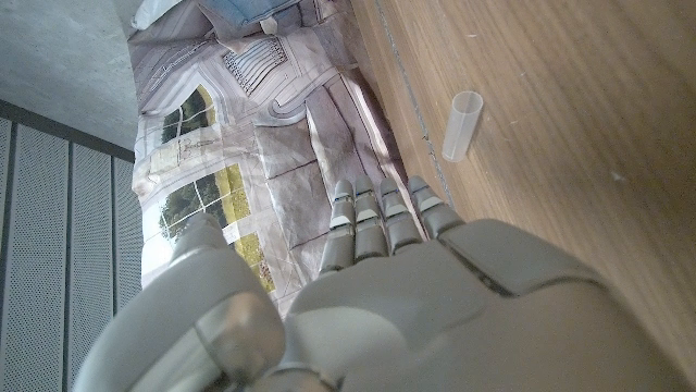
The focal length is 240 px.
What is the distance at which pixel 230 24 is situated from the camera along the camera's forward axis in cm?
86.2

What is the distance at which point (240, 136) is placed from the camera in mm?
722

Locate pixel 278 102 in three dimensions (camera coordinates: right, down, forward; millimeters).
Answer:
(-196, -280, 742)

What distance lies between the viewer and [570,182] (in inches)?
4.93

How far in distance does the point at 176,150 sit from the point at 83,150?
102.3 cm

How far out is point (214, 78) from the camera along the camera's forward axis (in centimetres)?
78.1

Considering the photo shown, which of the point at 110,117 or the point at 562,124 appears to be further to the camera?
the point at 110,117

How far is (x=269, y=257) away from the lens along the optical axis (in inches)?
24.27

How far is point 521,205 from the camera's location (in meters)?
0.172

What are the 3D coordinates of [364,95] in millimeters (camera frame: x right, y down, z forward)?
(60, -270, 663)

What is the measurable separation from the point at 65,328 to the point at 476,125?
1.642 meters

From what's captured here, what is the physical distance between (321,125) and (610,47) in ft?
2.145

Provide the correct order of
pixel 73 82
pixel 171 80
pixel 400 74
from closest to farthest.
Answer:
pixel 400 74 → pixel 171 80 → pixel 73 82

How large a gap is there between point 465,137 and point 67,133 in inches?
71.42

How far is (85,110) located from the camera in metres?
1.179

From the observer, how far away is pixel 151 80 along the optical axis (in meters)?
0.846

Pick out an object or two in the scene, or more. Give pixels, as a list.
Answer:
- short clear tube (463,124)

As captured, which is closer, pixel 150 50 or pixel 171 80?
pixel 171 80
